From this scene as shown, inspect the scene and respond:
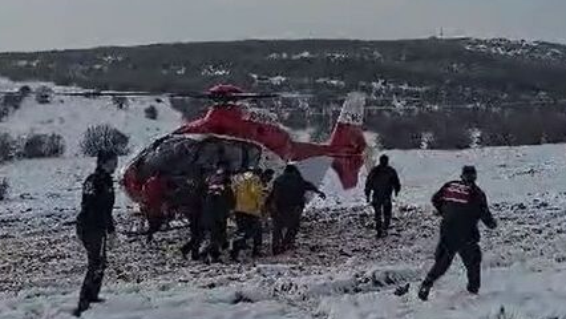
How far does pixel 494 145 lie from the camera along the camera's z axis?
58190mm

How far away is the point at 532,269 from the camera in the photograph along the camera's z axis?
15.3 meters

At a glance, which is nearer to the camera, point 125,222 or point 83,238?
point 83,238

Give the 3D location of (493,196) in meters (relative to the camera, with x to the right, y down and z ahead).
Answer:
(5.74, 1.00, 28.81)

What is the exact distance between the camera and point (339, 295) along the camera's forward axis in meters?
13.9

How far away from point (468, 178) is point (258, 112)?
8228 millimetres

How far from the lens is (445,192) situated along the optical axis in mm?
13479

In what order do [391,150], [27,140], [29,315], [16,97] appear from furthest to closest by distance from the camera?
[16,97] → [27,140] → [391,150] → [29,315]

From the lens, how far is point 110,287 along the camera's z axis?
1433 cm

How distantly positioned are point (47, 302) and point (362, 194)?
2036 centimetres

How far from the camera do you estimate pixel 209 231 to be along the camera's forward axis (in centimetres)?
1766

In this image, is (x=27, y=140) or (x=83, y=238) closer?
(x=83, y=238)

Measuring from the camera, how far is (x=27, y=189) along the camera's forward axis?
45.0m

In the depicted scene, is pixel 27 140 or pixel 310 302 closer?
pixel 310 302

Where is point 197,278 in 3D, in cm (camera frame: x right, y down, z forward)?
(-123, 171, 1534)

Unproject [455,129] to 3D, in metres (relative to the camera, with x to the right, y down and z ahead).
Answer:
(11.41, -1.98, 70.02)

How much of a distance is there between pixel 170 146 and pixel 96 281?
7.02 m

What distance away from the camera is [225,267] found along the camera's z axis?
16455 millimetres

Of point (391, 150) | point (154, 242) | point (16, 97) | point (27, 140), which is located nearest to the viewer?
point (154, 242)

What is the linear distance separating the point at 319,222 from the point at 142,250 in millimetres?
4980

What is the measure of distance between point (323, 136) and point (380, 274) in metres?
44.6

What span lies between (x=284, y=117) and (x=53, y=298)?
63718 mm

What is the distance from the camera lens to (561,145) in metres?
50.8
